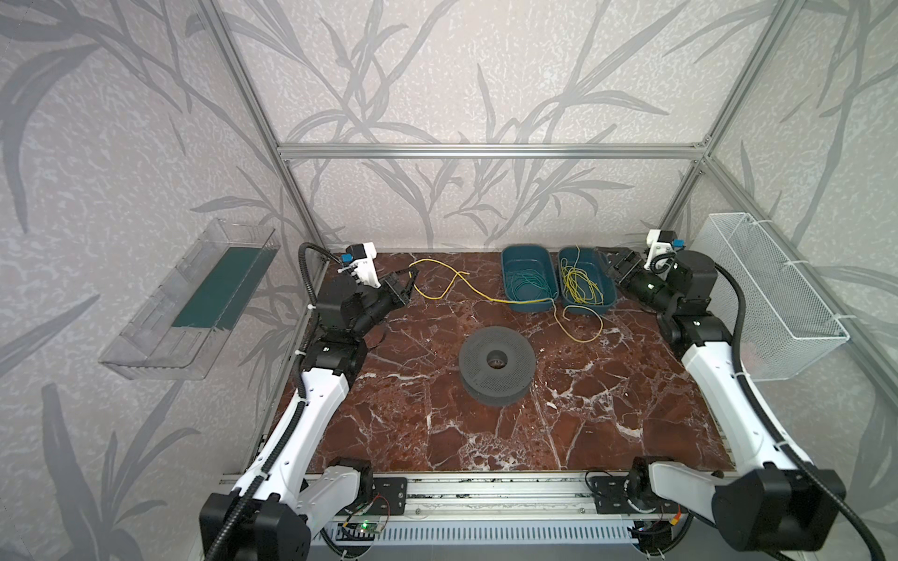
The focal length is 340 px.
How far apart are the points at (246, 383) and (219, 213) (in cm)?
42.1
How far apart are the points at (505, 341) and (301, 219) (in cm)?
76.6
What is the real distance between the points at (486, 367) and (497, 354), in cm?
5.0
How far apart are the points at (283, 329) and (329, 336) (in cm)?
56.5
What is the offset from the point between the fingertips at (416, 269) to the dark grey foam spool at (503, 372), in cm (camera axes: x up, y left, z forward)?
-25.8, -19.7, 14.4
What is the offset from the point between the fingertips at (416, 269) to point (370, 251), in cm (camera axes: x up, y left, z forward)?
3.2, 7.7, -6.7
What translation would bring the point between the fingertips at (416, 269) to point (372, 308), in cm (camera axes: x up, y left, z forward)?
-7.5, 6.2, -10.6
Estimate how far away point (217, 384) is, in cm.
77.3
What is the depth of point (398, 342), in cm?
100.8
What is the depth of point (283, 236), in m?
1.043
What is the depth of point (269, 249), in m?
0.758
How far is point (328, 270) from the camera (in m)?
1.192
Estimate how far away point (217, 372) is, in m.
0.771
